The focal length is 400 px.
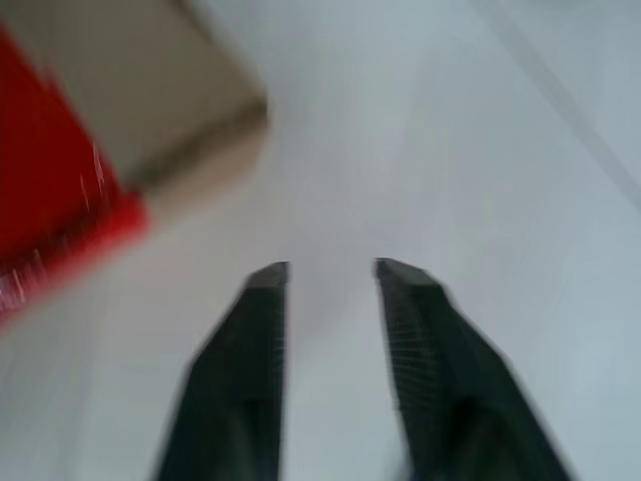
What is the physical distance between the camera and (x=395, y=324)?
8.5cm

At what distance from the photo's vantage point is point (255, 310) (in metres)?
0.07

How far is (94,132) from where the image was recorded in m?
0.12

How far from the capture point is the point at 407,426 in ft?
0.25

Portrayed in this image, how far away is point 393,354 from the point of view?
0.09m

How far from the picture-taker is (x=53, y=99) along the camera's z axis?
0.12 metres

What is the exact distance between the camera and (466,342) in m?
0.07

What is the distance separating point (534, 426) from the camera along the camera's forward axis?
0.06 metres

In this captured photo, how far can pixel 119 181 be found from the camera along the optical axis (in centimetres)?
11.6
